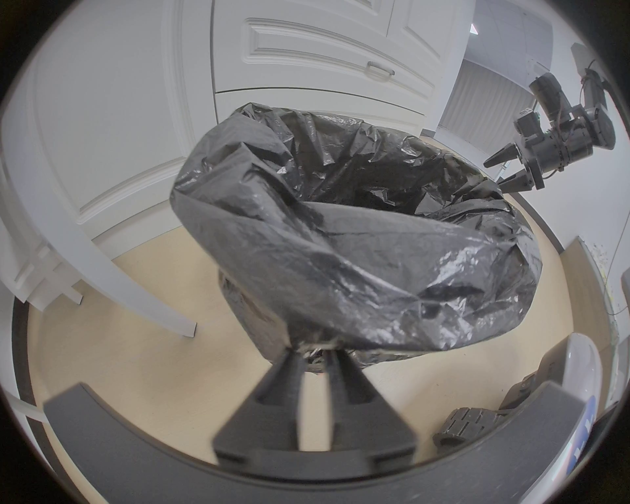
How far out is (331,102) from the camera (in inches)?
12.65

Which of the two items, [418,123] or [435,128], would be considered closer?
[418,123]

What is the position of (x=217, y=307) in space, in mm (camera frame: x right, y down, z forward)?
(-165, 94, 257)

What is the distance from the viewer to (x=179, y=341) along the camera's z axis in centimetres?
21.0

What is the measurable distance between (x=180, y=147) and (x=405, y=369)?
552 millimetres

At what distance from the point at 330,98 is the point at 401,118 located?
33.4 cm

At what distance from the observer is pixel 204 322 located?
0.24 metres

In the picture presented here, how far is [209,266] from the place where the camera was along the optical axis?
30.0 centimetres

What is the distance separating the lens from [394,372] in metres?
0.22

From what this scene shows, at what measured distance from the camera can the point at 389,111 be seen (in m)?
0.42

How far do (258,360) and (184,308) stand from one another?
15.8 cm

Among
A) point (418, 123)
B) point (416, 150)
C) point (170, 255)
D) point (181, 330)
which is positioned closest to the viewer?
point (416, 150)

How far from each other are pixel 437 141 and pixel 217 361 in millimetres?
2597

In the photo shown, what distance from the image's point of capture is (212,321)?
0.24m

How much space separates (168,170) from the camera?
241 mm

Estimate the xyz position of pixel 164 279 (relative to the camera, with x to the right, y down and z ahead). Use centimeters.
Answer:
(-29.7, 5.4, 26.6)

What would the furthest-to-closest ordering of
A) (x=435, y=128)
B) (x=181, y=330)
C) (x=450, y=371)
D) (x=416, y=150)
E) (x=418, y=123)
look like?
(x=435, y=128) → (x=418, y=123) → (x=450, y=371) → (x=181, y=330) → (x=416, y=150)

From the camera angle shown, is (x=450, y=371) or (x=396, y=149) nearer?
(x=396, y=149)

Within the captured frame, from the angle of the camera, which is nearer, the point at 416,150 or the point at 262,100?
the point at 416,150

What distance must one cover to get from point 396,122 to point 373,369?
71.4 centimetres

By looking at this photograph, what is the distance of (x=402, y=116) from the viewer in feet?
1.51

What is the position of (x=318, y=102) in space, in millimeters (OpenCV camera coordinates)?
(7, -339, 306)

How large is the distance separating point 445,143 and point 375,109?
7.128ft
